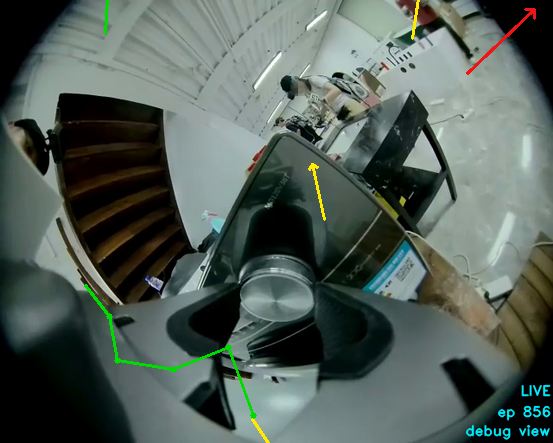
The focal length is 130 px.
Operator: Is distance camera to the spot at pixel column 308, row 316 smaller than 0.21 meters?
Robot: yes
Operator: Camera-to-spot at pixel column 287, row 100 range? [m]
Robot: 4.81 meters
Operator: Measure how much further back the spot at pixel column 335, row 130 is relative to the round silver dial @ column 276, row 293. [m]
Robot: 0.99 meters
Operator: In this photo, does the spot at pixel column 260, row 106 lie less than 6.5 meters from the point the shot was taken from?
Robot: yes
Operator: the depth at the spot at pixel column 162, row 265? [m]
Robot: 1.27 meters
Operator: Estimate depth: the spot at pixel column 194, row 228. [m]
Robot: 1.71 meters
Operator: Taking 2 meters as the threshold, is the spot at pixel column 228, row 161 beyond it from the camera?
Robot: no
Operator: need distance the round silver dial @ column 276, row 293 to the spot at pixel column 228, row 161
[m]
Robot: 1.65 meters
